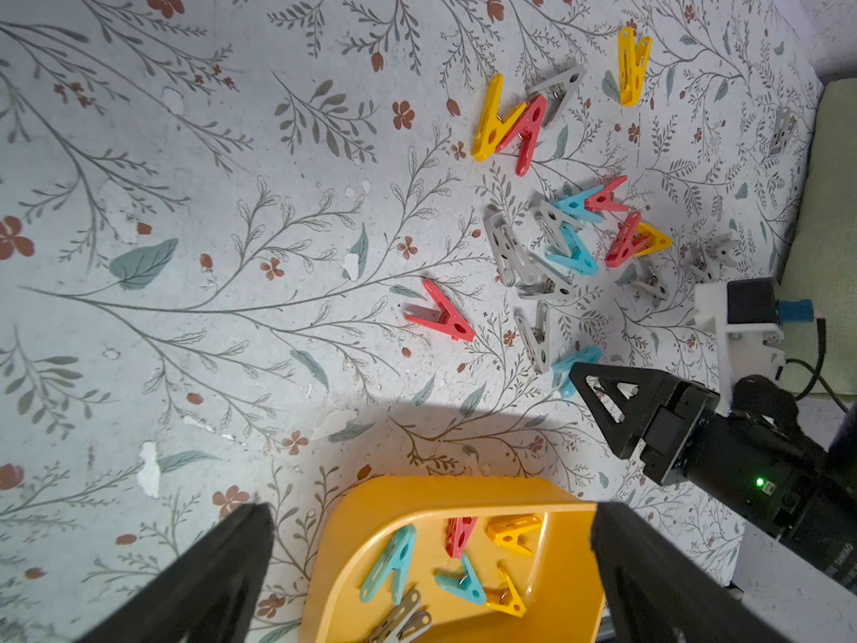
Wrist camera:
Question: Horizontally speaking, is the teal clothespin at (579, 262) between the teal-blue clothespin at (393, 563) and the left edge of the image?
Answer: No.

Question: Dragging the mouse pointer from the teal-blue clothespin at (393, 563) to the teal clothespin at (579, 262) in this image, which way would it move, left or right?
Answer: Right.

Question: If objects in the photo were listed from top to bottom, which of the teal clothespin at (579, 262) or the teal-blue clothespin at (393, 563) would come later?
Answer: The teal-blue clothespin.

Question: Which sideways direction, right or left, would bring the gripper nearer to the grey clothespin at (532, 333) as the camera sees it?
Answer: Right.

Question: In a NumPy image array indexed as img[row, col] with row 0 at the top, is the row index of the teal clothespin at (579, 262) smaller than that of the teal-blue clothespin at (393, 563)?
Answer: Yes.

